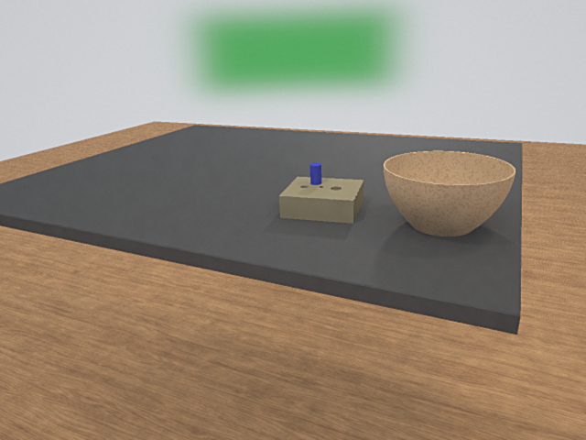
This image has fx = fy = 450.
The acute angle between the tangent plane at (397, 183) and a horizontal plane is 83°.
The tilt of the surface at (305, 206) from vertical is 0°.
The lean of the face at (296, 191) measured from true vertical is 90°.
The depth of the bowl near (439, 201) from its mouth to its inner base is 105 mm.
